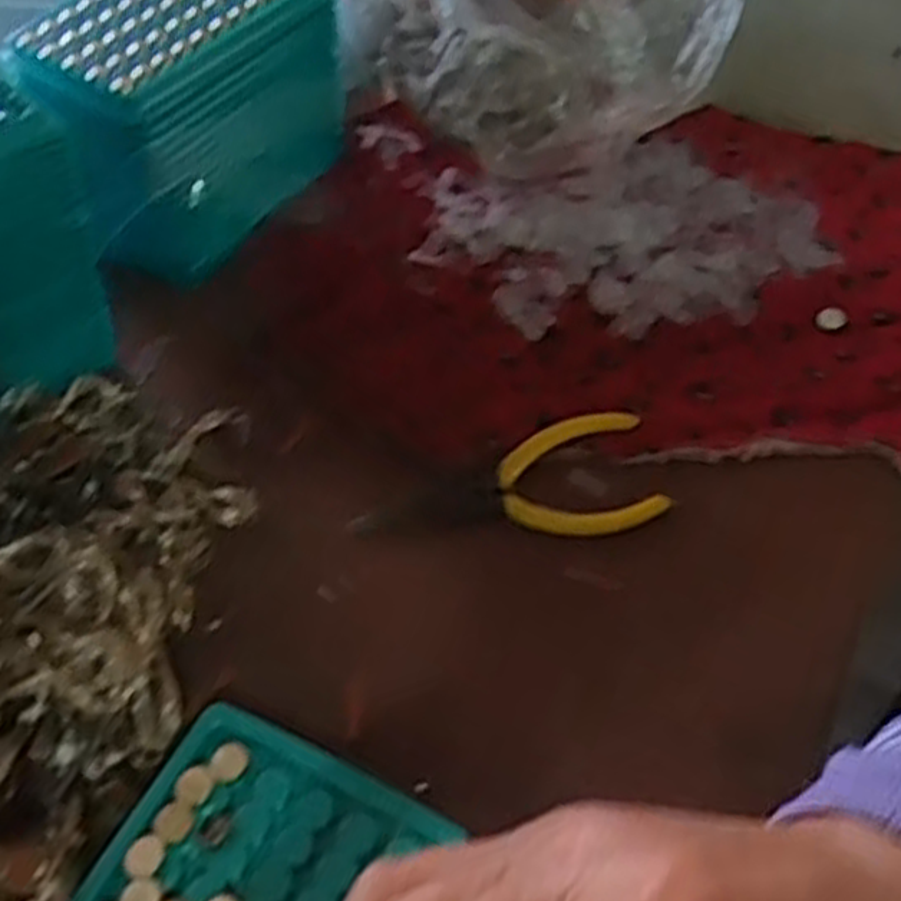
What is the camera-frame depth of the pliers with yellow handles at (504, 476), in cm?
40.7
